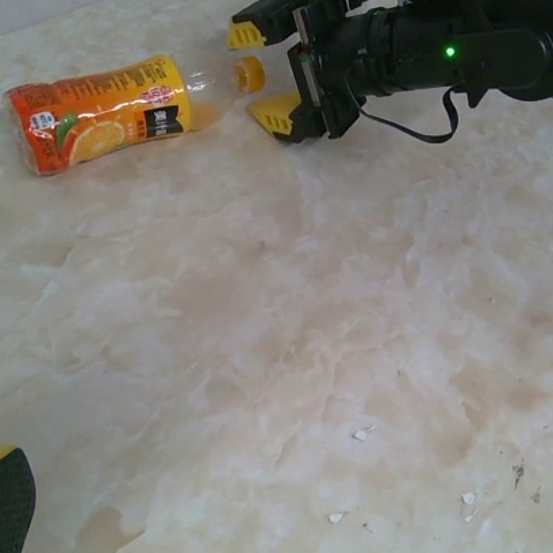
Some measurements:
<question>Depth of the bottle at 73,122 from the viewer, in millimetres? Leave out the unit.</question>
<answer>374</answer>
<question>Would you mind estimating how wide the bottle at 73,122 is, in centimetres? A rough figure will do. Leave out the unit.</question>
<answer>6</answer>
